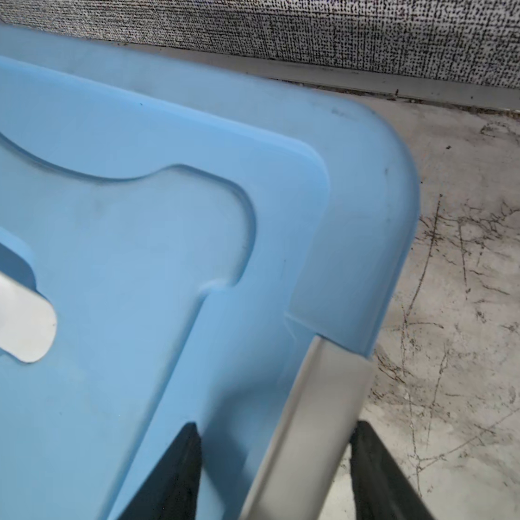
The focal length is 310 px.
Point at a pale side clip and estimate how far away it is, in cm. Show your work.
Pixel: (310, 432)
Edges: (269, 444), (336, 471)
Apparent span = sqrt((336 - 269)^2 + (471 - 444)^2) = 72 px
Actual span: about 1.9 cm
Distance = focal length * actual span / apparent span = 310 * 1.9 / 72 = 8.2 cm
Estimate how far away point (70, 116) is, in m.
0.143
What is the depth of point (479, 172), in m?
0.255
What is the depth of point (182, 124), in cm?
12.4
